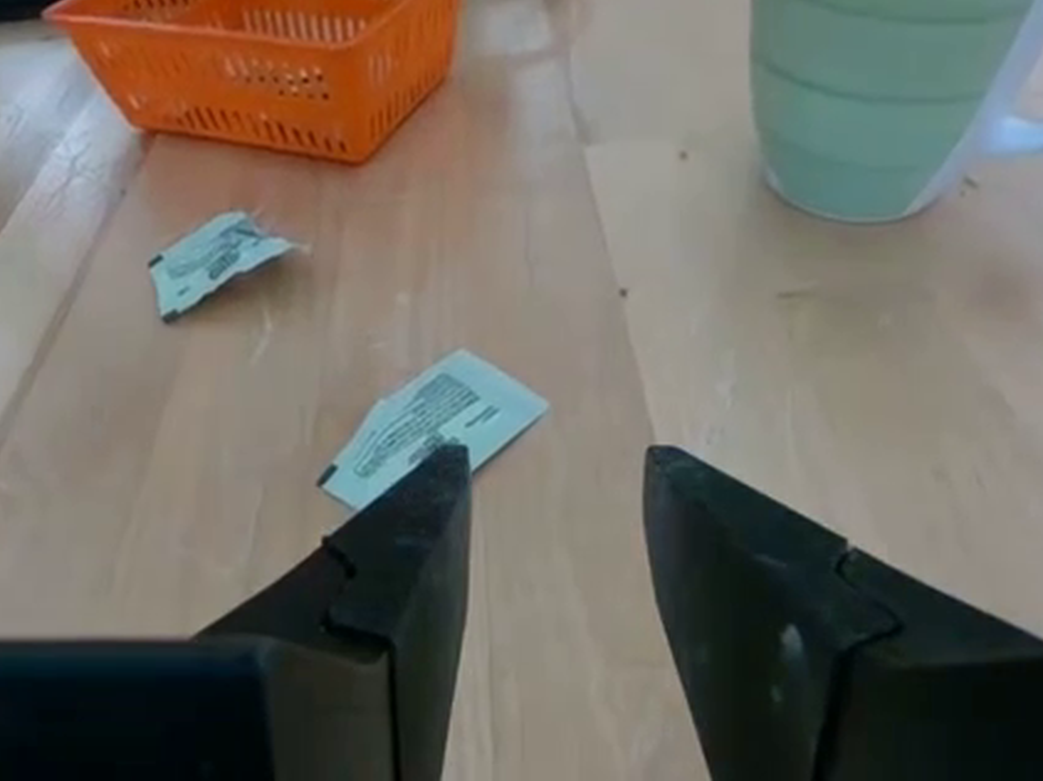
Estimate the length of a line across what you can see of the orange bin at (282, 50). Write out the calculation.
Real size ≈ 15.9 cm
Edge pixels: (69, 32), (451, 53)
Size in the image = √((451 - 69)² + (53 - 32)²) = 383 px
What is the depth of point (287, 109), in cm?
31.5
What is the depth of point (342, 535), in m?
0.077
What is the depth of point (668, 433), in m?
0.214
